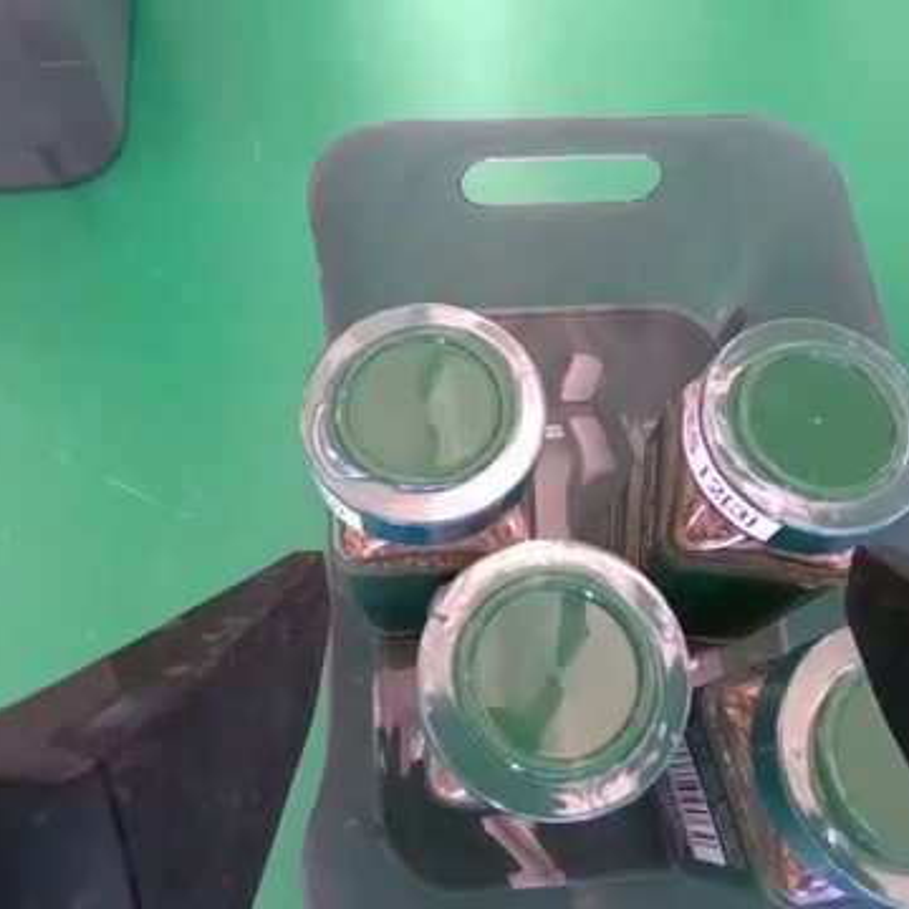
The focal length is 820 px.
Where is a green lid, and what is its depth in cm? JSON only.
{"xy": [422, 402], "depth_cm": 14.9}
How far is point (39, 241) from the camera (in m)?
0.290
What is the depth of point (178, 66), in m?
0.325
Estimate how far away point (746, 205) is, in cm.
23.5
